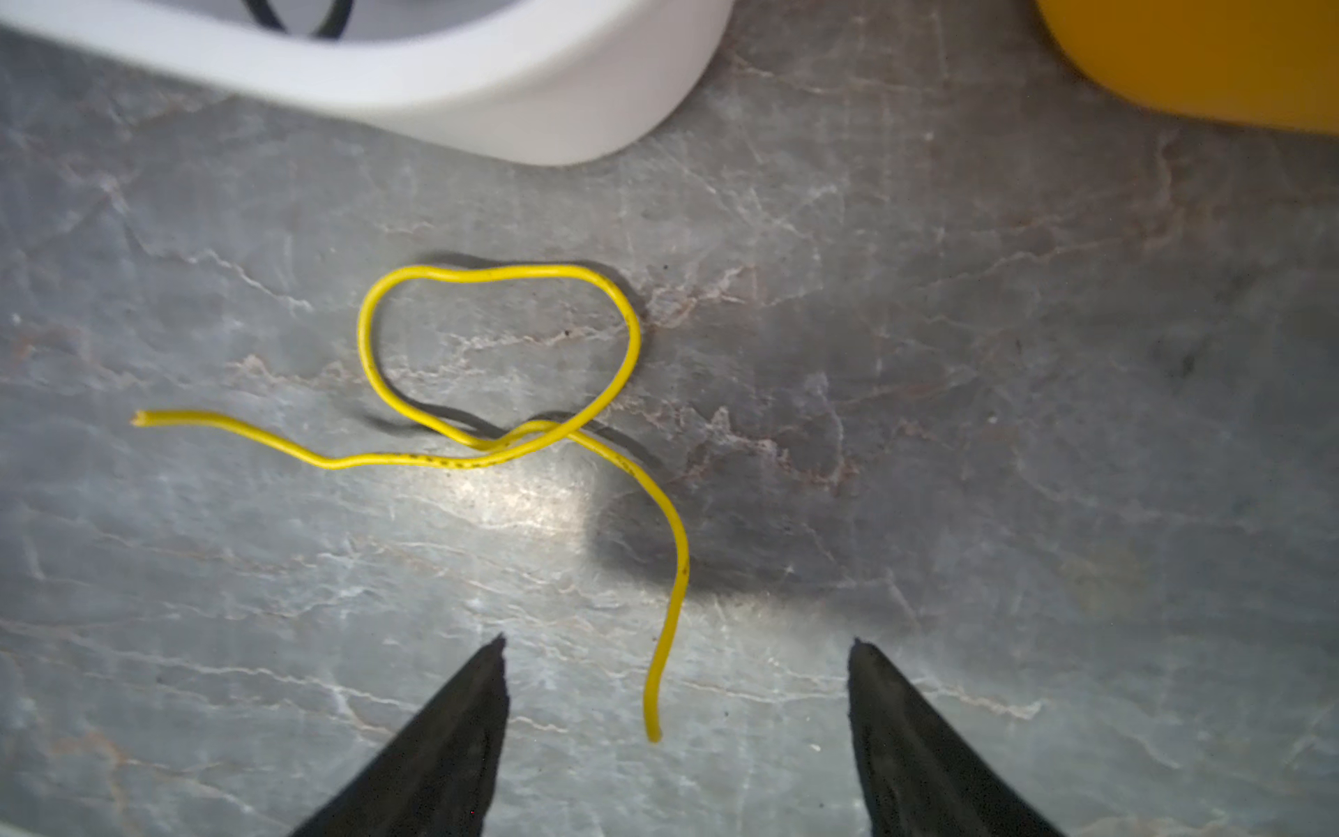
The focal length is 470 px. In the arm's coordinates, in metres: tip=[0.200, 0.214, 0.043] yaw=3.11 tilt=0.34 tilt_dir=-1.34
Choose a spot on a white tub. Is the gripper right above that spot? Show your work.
White tub: pixel (434, 78)
Spot straight below the gripper: (682, 589)
Gap right in the picture ≈ -0.021 m
Gap up in the picture ≈ 0.087 m
Picture right, in the arm's axes = (cos(yaw), sin(yaw)) = (cos(3.11), sin(3.11)) = (-1.000, 0.032)
Picture up, in the arm's axes = (-sin(yaw), cos(yaw)) = (-0.032, -1.000)
Move = gap right · picture right + gap up · picture up = -0.021 · (-1.000, 0.032) + 0.087 · (-0.032, -1.000) = (0.018, -0.088) m
New position = tip + move = (0.200, 0.214) + (0.018, -0.088) = (0.218, 0.126) m
Length of the move = √(0.018² + (-0.088)²) = 0.090 m
Lined up (within 0.02 m)? 0.090 ≥ 0.02, so no
